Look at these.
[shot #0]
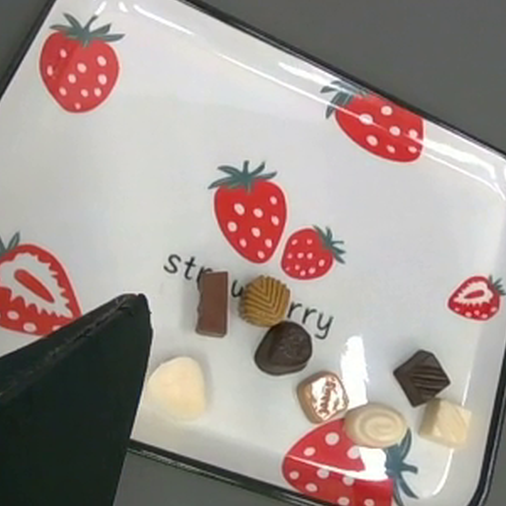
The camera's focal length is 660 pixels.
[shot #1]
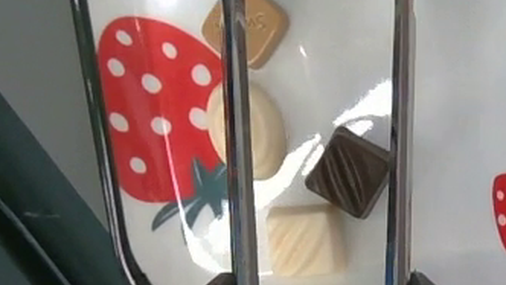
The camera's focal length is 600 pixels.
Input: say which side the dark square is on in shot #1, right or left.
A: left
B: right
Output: B
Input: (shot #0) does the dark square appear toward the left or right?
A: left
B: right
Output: B
